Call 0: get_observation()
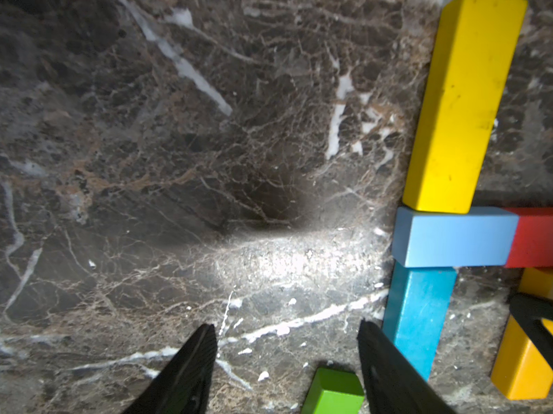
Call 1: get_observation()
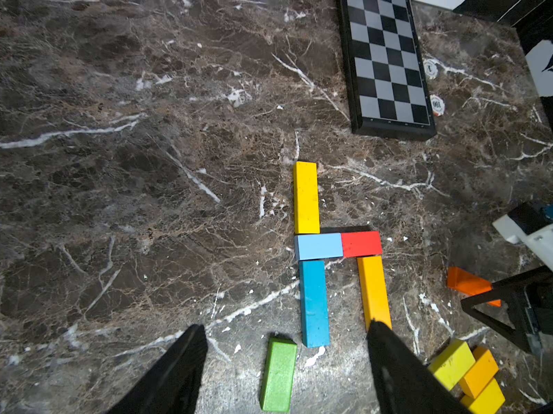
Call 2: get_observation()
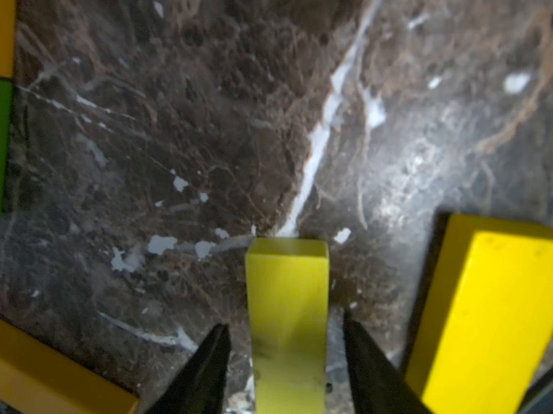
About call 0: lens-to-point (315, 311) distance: 0.147 meters
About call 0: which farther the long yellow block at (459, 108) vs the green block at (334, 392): the green block
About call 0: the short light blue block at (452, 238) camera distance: 0.121 meters
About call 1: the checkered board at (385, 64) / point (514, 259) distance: 0.385 meters
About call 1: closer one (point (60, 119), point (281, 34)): point (60, 119)
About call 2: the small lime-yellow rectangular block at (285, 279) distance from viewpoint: 0.079 meters
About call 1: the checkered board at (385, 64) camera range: 0.367 meters
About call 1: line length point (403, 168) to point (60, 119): 0.461 meters
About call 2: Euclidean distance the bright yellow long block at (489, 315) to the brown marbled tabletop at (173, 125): 0.122 meters
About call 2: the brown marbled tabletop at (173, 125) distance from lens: 0.088 meters
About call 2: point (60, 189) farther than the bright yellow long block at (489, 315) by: 0.035 meters
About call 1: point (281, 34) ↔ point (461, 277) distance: 0.445 meters
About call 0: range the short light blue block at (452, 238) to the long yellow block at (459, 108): 0.061 meters
